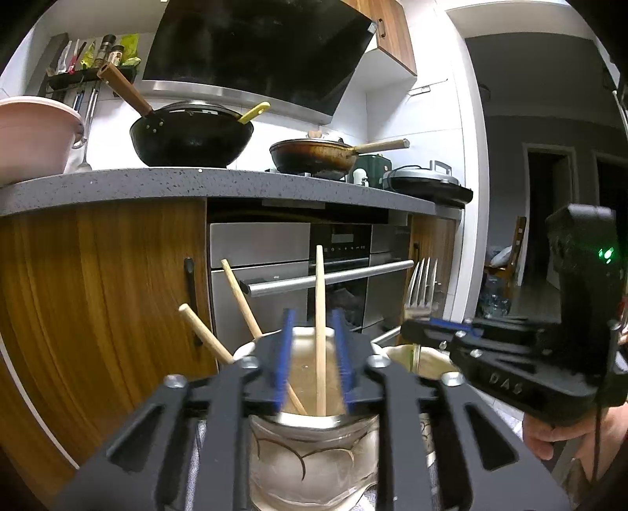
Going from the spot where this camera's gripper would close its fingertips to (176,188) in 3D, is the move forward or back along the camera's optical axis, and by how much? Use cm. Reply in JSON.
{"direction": "forward", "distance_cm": 16.1}

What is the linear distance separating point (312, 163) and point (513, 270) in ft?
6.731

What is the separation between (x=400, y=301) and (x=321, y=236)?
1.356ft

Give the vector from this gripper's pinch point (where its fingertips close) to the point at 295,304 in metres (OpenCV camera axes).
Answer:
(-0.032, 0.060, 0.355)

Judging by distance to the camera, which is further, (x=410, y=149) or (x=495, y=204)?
(x=495, y=204)

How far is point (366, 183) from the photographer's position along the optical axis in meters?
1.039

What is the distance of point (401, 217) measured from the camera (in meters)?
0.726

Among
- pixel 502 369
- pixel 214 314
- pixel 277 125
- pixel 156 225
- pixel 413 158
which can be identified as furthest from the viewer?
pixel 413 158

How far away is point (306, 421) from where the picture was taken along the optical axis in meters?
0.078

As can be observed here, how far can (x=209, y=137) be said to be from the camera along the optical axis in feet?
1.579

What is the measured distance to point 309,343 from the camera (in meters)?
0.147

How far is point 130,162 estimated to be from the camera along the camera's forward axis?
65.1cm

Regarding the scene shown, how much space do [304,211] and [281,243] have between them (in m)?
0.110

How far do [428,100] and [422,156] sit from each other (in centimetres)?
32.8

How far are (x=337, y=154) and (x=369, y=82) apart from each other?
84.9 centimetres

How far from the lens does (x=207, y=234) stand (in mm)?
362

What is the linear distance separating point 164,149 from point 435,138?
114.6 cm

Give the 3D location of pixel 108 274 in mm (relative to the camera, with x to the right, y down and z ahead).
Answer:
(-304, 24, 266)

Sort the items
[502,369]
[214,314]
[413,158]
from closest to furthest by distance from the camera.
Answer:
[502,369], [214,314], [413,158]

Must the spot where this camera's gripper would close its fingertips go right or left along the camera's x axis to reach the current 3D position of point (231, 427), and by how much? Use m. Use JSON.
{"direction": "left", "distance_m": 0.021}

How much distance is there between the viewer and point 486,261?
1822mm

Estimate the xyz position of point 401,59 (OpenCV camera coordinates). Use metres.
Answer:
(0.455, -1.003, 0.849)

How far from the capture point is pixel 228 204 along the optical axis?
1.342 ft

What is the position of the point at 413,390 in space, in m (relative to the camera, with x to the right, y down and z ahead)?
(0.032, 0.042, 0.063)

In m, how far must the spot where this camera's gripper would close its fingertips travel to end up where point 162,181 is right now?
0.289

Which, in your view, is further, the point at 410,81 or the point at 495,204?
the point at 495,204

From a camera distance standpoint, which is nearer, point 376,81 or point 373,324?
point 373,324
